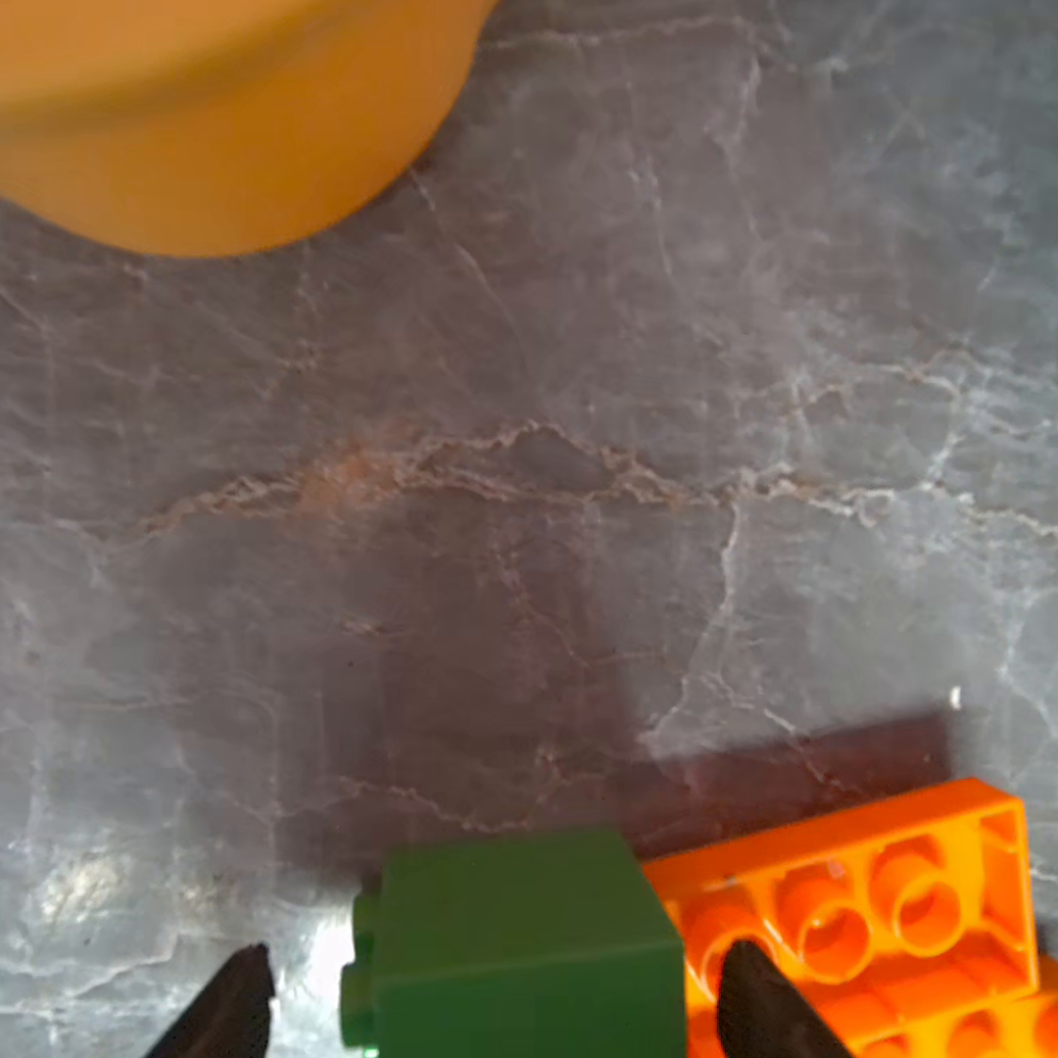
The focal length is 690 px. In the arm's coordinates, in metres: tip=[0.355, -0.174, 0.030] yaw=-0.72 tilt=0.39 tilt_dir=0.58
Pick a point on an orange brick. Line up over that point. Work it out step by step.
Orange brick: at (871, 915)
Going straight down, the gripper lands at: (489, 989)
Gap right in the image ~ 0.063 m
Gap up in the image ~ 0.001 m
Image right, in the arm's axes = (cos(yaw), sin(yaw)) = (cos(-0.72), sin(-0.72)) = (0.752, -0.659)
Image up, in the arm's axes = (-sin(yaw), cos(yaw)) = (0.659, 0.752)
Move = gap right * image right + gap up * image up = 0.063 * (0.752, -0.659) + 0.001 * (0.659, 0.752) = (0.048, -0.041) m
New position = tip + move = (0.355, -0.174) + (0.048, -0.041) = (0.403, -0.215) m
Length of the move = sqrt(0.048**2 + (-0.041)**2) = 0.063 m
Lined up before moving (within 0.02 m)? 0.063 >= 0.02, so no
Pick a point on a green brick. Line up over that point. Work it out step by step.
Green brick: at (524, 1032)
Going straight down, the gripper lands at: (489, 989)
Gap right in the image ~ 0.002 m
Gap up in the image ~ 0.005 m, after correcting for the viewing angle (in raw pixels, the point is below the landing spot)
Image right, in the arm's axes = (cos(yaw), sin(yaw)) = (cos(-0.72), sin(-0.72)) = (0.752, -0.659)
Image up, in the arm's axes = (-sin(yaw), cos(yaw)) = (0.659, 0.752)
Move = gap right * image right + gap up * image up = 0.002 * (0.752, -0.659) + 0.005 * (0.659, 0.752) = (0.005, 0.002) m
New position = tip + move = (0.355, -0.174) + (0.005, 0.002) = (0.360, -0.172) m
Length of the move = sqrt(0.005**2 + 0.002**2) = 0.005 m
Lined up before moving (within 0.02 m)? 0.005 < 0.02, so yes
